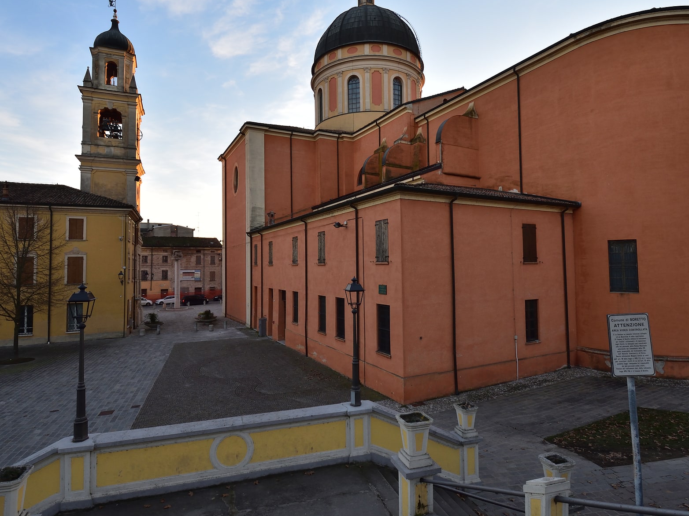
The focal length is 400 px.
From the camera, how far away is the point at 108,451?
5975 mm

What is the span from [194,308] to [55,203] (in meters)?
21.5

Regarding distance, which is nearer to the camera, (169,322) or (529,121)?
(529,121)

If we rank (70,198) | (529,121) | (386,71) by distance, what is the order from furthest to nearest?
(386,71)
(70,198)
(529,121)

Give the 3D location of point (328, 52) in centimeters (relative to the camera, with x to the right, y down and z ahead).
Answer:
(-116, -1500, 2861)

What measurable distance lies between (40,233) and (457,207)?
20717 mm

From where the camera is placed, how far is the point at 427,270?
37.2ft

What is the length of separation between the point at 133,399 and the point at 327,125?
880 inches

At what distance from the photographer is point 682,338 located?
12.7m

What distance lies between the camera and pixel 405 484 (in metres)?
5.39

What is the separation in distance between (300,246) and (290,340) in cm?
464

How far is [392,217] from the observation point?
1132 cm

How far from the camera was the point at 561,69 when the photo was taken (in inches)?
584

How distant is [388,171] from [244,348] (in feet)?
35.5

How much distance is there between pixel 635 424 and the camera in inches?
154

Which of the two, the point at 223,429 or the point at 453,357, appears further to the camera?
the point at 453,357

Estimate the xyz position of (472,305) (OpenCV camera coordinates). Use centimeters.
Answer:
(387, 142, 1208)

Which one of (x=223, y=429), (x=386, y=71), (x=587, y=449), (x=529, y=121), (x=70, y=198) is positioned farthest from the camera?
(x=386, y=71)

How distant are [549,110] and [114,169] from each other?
79.8 feet

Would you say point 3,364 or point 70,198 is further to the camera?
point 70,198

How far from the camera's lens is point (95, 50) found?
2438cm

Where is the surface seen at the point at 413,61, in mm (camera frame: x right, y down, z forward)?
(5037, -14294, 28474)

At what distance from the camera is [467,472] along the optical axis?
22.8 feet
